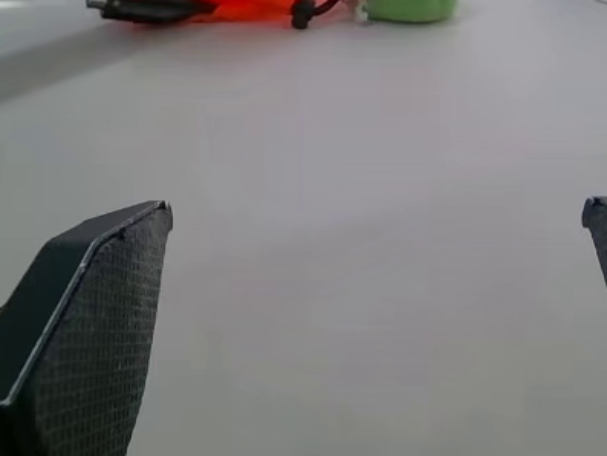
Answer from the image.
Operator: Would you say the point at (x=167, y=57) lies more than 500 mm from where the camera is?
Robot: no
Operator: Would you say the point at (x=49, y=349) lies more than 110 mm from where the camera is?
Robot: no
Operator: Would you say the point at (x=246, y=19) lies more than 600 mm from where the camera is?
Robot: no
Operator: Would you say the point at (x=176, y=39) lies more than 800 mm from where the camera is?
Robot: no
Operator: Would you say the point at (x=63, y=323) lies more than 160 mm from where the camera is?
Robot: no
